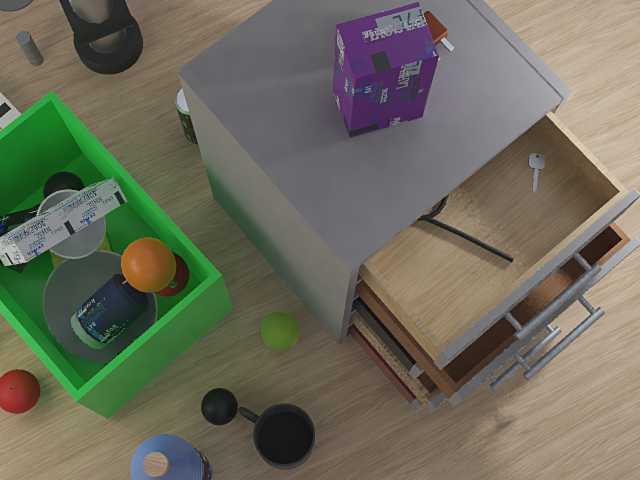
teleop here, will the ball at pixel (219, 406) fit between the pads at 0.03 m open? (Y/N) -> N
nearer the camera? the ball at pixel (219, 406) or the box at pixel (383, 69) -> box
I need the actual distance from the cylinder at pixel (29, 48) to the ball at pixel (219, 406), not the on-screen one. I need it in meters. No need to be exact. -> 0.7
